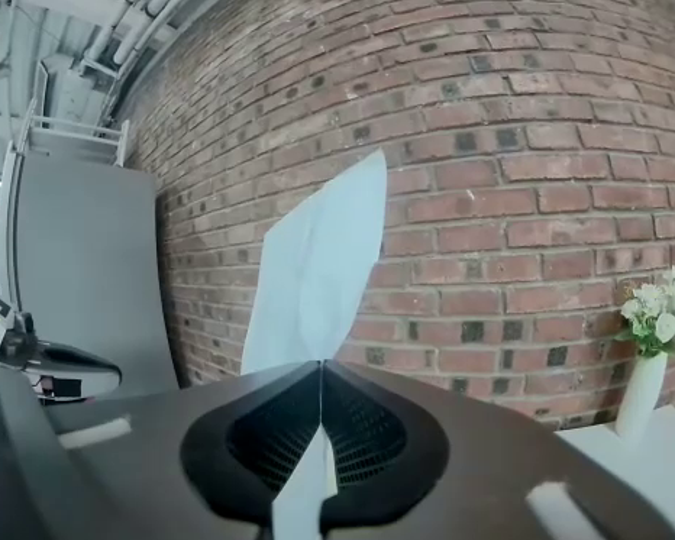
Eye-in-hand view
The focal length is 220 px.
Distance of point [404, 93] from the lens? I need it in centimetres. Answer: About 36.4 cm.
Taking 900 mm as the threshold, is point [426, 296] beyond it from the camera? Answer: no
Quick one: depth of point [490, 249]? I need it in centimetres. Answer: The depth is 34.7 cm.
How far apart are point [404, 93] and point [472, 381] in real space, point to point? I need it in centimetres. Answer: Around 60.0 cm, point to point.
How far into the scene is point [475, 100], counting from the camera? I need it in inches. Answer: I'd estimate 12.4 in.
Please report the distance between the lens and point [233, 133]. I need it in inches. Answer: That's 21.7 in.
